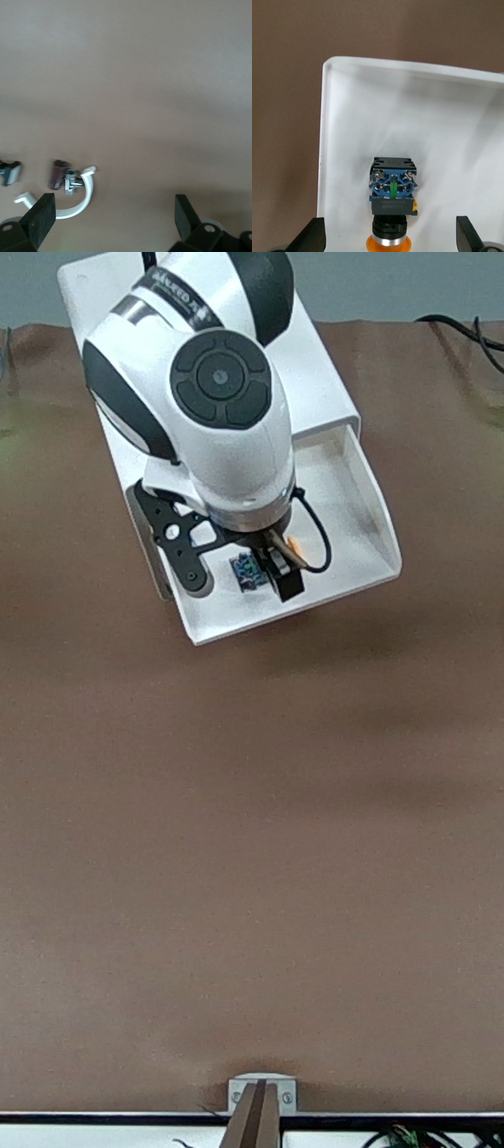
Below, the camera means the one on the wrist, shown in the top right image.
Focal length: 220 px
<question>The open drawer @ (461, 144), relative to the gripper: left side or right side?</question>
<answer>Right, judging by the image.</answer>
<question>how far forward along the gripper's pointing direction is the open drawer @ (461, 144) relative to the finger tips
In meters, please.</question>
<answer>0.041 meters or so.</answer>
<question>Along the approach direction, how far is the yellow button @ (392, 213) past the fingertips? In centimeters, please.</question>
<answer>Around 2.2 centimeters to go.</answer>
